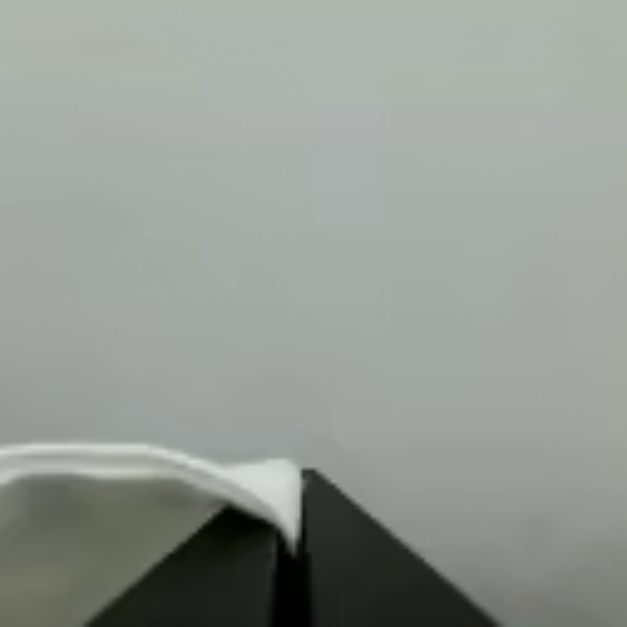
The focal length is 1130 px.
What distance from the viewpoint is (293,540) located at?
0.449 ft

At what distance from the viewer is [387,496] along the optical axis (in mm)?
663

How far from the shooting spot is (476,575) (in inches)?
26.77

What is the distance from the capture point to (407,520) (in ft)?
2.197

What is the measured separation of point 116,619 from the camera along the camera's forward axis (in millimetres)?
110
